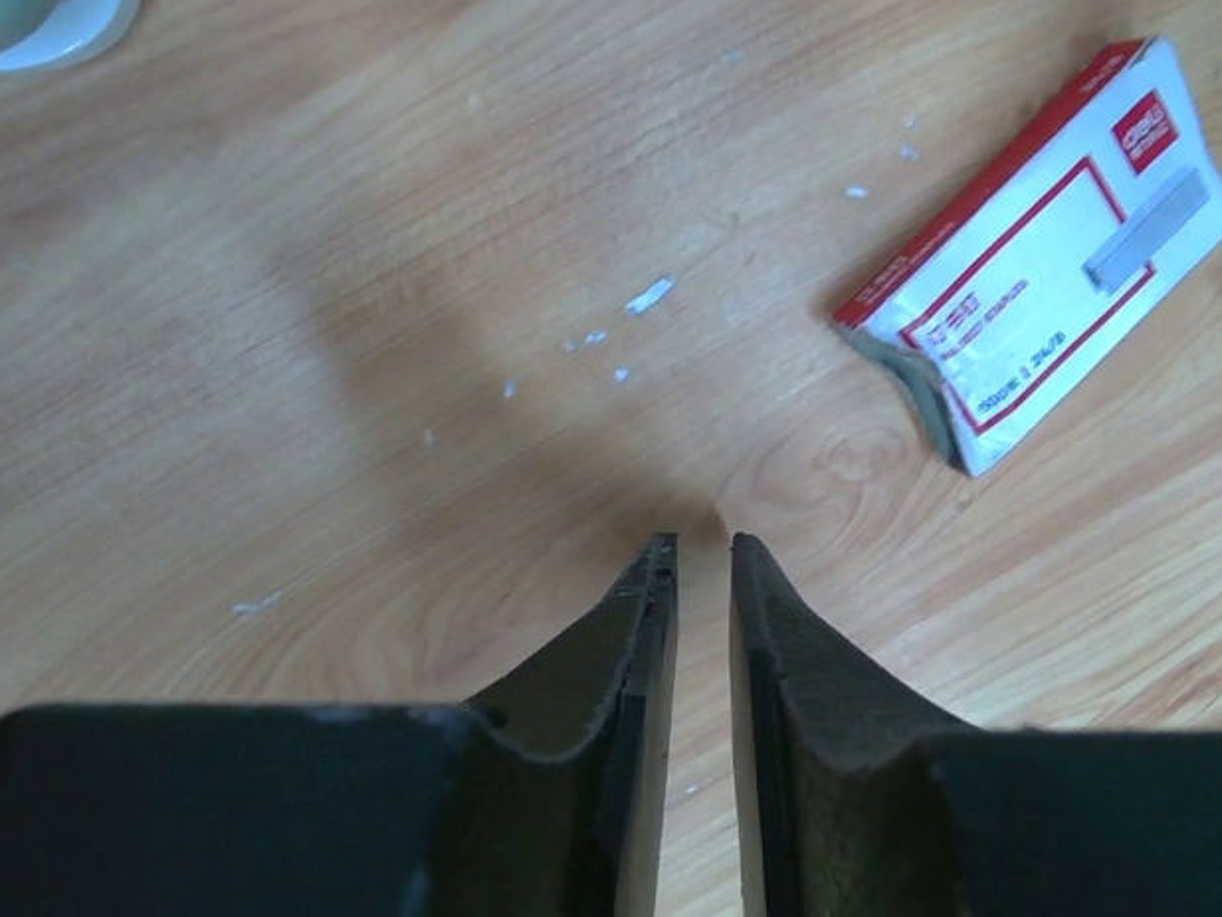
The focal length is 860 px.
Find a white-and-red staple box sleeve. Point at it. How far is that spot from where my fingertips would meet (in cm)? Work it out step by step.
Where the fingertips would meet: pixel (700, 550), depth ≈ 14.9 cm
White-and-red staple box sleeve: pixel (1042, 242), depth ≈ 14.1 cm
Forward = object depth − fingertip depth = 14.1 − 14.9 = -0.8 cm
Right of the fingertips ≈ 5.7 cm
Down from the fingertips ≈ -5.2 cm
Straight-line distance = √(forward² + right² + down²) = √((-0.8)² + 5.7² + (-5.2)²) = 7.8 cm
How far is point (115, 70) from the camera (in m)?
0.107
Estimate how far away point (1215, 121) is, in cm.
15.7
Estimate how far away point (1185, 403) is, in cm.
17.7
